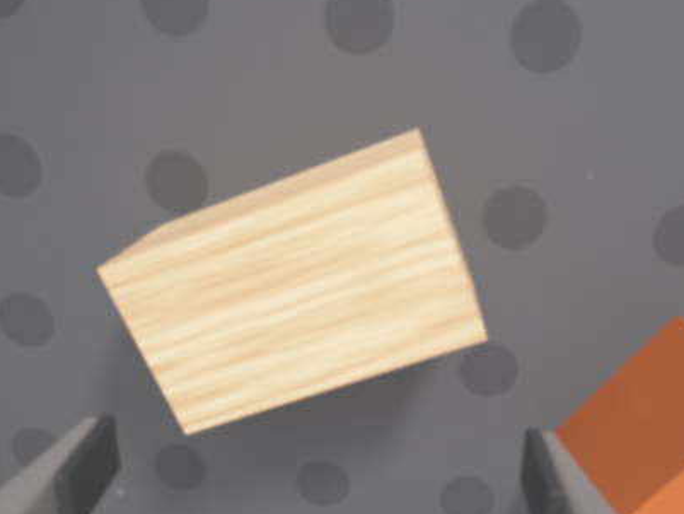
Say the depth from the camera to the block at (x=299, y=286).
Roughly 14.5 cm.
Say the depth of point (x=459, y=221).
Roughly 17.6 cm.
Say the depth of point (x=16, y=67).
Roughly 17.6 cm.
